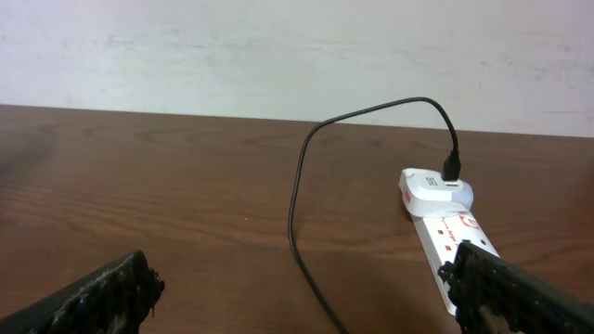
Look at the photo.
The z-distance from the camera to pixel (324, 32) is 0.536 m.
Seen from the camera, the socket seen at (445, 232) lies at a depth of 0.311 m.
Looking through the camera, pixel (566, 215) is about 0.369 m away.
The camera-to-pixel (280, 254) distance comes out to 0.312 m.
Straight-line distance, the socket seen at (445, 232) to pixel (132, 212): 0.358 m.
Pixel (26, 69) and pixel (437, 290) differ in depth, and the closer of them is pixel (437, 290).
